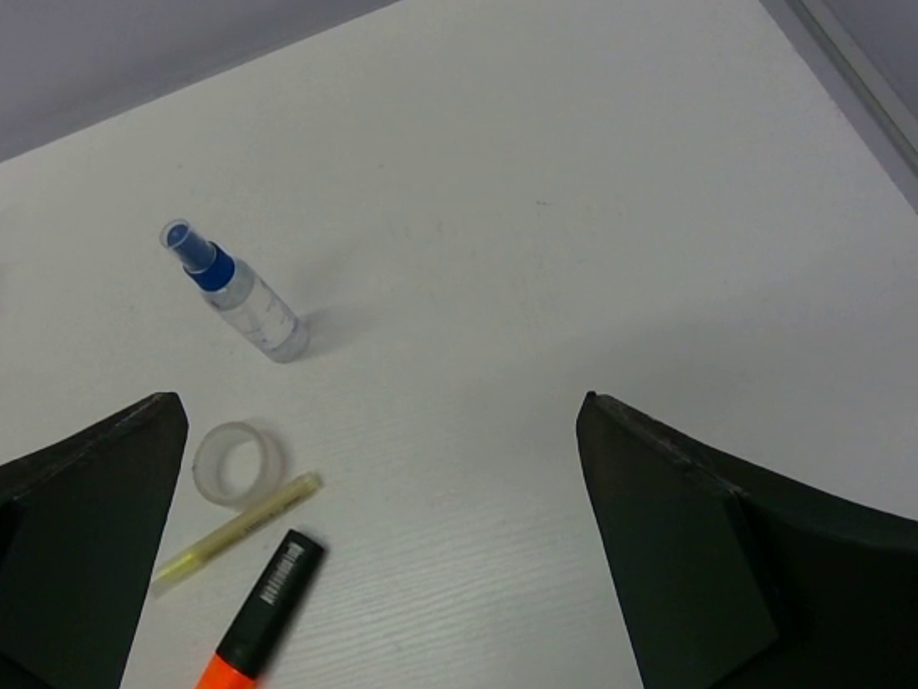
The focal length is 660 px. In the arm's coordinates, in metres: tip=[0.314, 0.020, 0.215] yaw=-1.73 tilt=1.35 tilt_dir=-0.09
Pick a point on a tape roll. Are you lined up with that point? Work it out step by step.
Tape roll: pixel (226, 436)
Spot straight below the gripper: (512, 550)
Offset right in the picture ≈ -0.165 m
Offset up in the picture ≈ 0.073 m
Picture right, in the arm's axes = (cos(yaw), sin(yaw)) = (cos(-1.73), sin(-1.73)) = (-0.159, -0.987)
Picture up, in the arm's axes = (-sin(yaw), cos(yaw)) = (0.987, -0.159)
Move = offset right × picture right + offset up × picture up = -0.165 × (-0.159, -0.987) + 0.073 × (0.987, -0.159) = (0.098, 0.151) m
New position = tip + move = (0.314, 0.020) + (0.098, 0.151) = (0.412, 0.171) m
Distance to move = √(0.098² + 0.151²) = 0.180 m
Lined up (within 0.02 m)? 0.180 ≥ 0.02, so no
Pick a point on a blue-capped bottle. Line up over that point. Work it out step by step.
Blue-capped bottle: pixel (226, 280)
Spot straight below the gripper: (512, 550)
Offset right in the picture ≈ -0.124 m
Offset up in the picture ≈ 0.128 m
Picture right, in the arm's axes = (cos(yaw), sin(yaw)) = (cos(-1.73), sin(-1.73)) = (-0.159, -0.987)
Picture up, in the arm's axes = (-sin(yaw), cos(yaw)) = (0.987, -0.159)
Move = offset right × picture right + offset up × picture up = -0.124 × (-0.159, -0.987) + 0.128 × (0.987, -0.159) = (0.146, 0.102) m
New position = tip + move = (0.314, 0.020) + (0.146, 0.102) = (0.460, 0.122) m
Distance to move = √(0.146² + 0.102²) = 0.178 m
Lined up before the move (within 0.02 m)? 0.178 ≥ 0.02, so no
